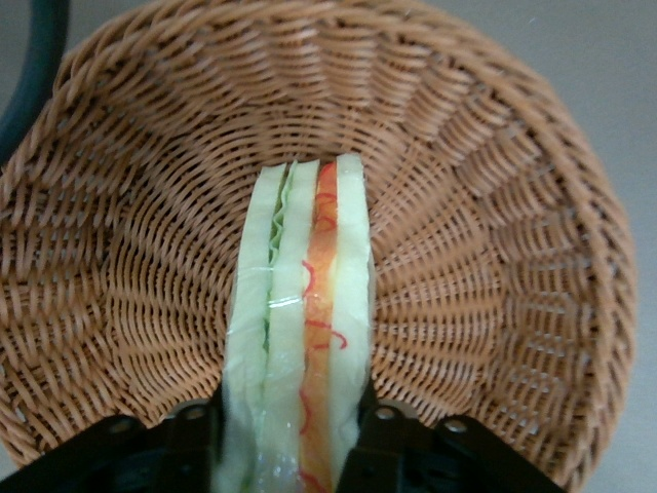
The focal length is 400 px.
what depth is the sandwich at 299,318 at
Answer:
5.5 inches.
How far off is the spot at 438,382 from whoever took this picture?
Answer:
8.5 inches.
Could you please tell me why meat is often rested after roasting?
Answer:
Resting helps the meat hold on to more of its juices when it is carved.
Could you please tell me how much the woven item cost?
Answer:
I'm afraid the price can't be determined from the photo.
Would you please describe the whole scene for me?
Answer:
A round woven basket sits on a plain grey surface, seen from above. Inside its rim is what looks like a wrapped sandwich with pale layers, a frilly green layer and an orange layer with red squiggles. Black gripper parts reach in from the bottom edge, and a dark teal curved object shows at the upper left.
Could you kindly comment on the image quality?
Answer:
Slightly soft and grainy, with fairly even lighting.
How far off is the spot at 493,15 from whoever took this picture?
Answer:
7.7 inches.
